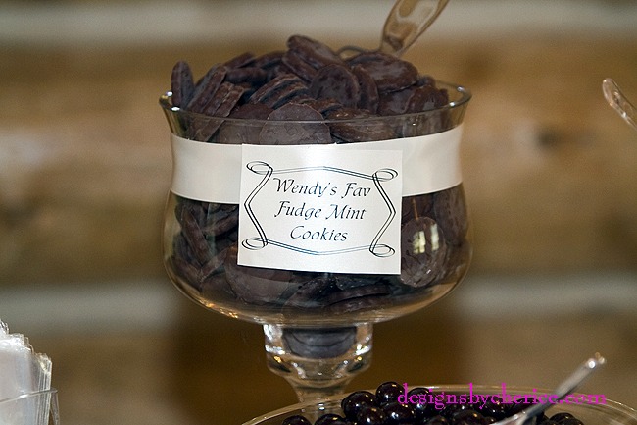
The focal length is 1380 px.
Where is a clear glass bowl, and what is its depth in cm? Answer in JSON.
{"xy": [316, 292], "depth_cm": 77.4}
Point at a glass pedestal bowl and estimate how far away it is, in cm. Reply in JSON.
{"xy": [316, 227], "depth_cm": 76.9}
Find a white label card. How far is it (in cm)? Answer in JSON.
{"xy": [320, 208], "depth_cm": 76.9}
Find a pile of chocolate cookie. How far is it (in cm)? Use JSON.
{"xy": [304, 118], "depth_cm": 76.9}
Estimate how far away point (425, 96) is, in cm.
79.7
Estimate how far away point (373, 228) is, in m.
0.773
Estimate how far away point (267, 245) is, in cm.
77.3
